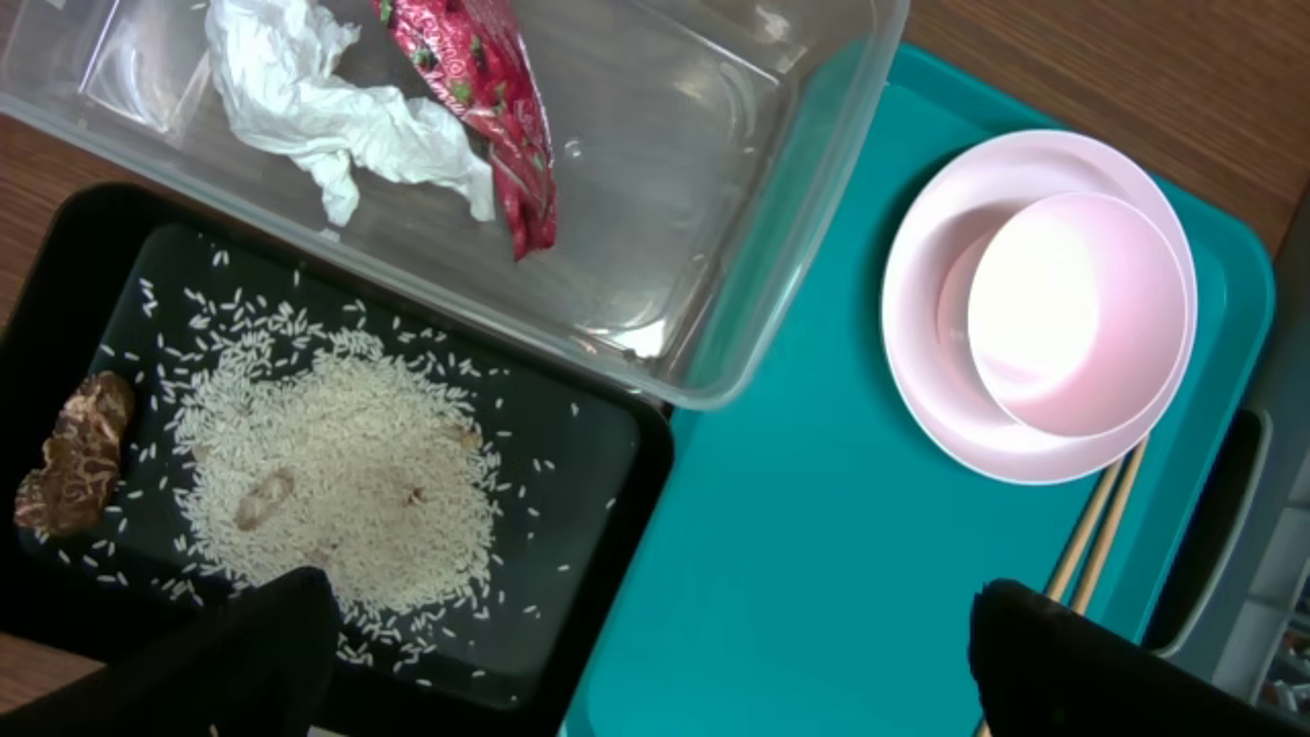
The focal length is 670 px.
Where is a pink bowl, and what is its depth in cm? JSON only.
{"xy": [1079, 287], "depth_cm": 36.1}
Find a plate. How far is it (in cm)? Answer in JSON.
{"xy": [1030, 164], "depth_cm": 35.0}
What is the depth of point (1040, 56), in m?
0.367
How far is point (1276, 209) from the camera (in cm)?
39.5
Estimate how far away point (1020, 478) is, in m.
0.350
